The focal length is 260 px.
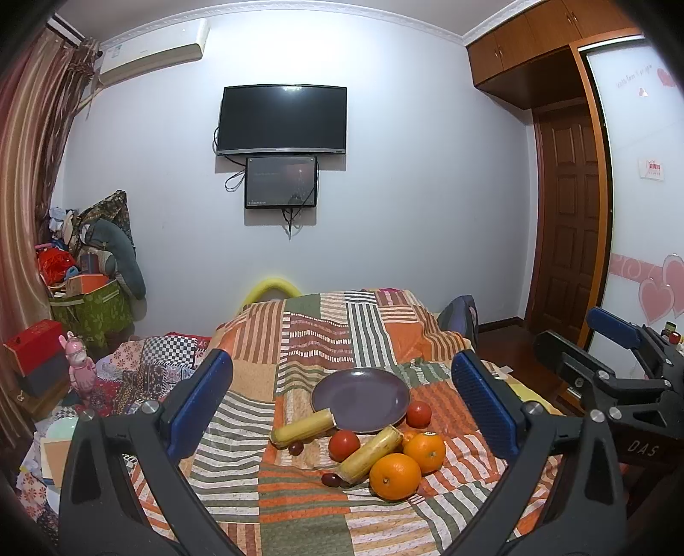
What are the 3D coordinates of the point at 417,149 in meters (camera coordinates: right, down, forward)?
(0.481, -0.818, 1.512)

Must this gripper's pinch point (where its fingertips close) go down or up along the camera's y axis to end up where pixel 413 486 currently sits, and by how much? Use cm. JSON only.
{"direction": "down", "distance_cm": 22.6}

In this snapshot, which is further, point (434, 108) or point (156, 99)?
point (434, 108)

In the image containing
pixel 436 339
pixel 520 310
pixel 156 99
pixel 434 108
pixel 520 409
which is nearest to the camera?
pixel 520 409

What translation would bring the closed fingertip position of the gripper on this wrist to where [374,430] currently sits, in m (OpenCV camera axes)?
(0.053, 0.223, 0.250)

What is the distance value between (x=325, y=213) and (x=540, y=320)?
199.7cm

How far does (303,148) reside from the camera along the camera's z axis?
130.2cm

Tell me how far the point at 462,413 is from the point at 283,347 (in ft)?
1.477

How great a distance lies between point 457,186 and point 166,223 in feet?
6.233

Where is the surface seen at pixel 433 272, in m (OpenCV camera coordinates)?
(0.622, -0.024, 1.731)

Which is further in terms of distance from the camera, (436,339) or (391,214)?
(391,214)

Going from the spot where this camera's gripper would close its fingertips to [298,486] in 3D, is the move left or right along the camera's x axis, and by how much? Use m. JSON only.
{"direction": "left", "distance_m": 0.057}

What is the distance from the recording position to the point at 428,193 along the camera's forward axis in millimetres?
1595

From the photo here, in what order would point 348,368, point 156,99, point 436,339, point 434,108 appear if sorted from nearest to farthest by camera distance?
1. point 348,368
2. point 436,339
3. point 156,99
4. point 434,108

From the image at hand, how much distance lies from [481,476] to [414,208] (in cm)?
154.7

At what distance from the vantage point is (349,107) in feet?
4.472

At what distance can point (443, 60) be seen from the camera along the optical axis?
1386 millimetres

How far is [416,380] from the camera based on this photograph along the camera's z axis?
0.534 meters

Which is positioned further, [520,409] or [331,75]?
[331,75]

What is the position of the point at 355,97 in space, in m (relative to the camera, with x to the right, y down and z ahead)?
(0.077, -1.098, 1.355)

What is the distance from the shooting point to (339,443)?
0.329m

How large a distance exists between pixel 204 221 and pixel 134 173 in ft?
2.011

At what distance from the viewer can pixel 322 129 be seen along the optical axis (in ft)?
4.273

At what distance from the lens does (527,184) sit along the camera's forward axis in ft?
5.867

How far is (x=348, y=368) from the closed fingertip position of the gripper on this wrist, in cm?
51.3

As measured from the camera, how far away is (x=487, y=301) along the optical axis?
193.0 cm

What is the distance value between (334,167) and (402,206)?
1.581 feet
